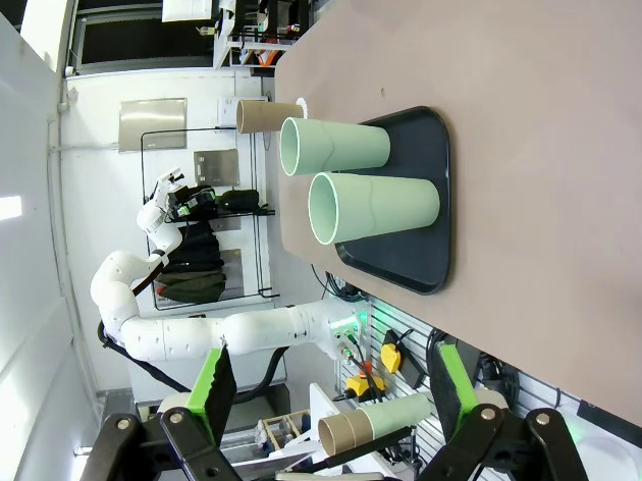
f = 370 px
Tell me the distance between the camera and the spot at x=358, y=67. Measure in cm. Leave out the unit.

62.4

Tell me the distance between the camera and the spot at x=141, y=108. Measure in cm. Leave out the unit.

364.9

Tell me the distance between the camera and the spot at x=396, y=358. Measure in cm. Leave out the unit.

82.1

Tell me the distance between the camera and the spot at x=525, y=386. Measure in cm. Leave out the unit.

51.0

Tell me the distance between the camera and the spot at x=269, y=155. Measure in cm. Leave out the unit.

406.6

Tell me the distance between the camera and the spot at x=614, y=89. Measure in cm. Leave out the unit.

22.9

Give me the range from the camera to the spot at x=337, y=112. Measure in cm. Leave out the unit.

72.1

